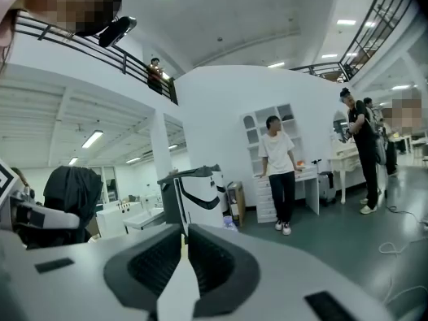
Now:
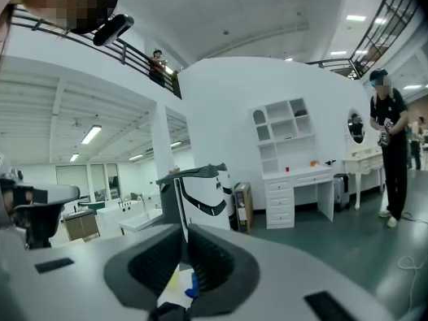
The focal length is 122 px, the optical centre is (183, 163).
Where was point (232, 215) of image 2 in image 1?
[225, 211]
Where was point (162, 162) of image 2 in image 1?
[161, 164]
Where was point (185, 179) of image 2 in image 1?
[183, 178]
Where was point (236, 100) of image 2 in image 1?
[228, 106]
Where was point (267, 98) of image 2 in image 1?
[256, 105]
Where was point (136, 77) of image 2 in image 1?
[136, 86]
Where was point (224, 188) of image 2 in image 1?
[218, 187]
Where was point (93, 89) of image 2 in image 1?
[96, 97]
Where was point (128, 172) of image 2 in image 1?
[125, 175]
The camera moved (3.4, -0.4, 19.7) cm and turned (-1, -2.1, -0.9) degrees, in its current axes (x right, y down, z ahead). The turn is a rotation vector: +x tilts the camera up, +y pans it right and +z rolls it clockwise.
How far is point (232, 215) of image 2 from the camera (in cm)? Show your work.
In image 1: (225, 211)
Lens distortion: too large to triangulate
Estimated depth ≈ 172.5 cm
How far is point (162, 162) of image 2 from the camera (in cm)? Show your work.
In image 1: (161, 164)
Lens distortion: small
Without the rotation = (161, 164) rotated by (1, 2.1, 0.9) degrees = (166, 162)
Parallax in x = 166 - 162 = 4 px, too small to triangulate
Estimated depth ≈ 192.2 cm
